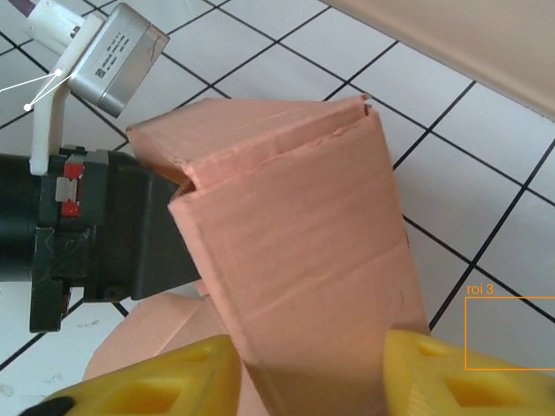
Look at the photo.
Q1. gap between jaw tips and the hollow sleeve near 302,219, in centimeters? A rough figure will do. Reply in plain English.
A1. The gap from the gripper tips to the hollow sleeve near 302,219 is around 3 cm.

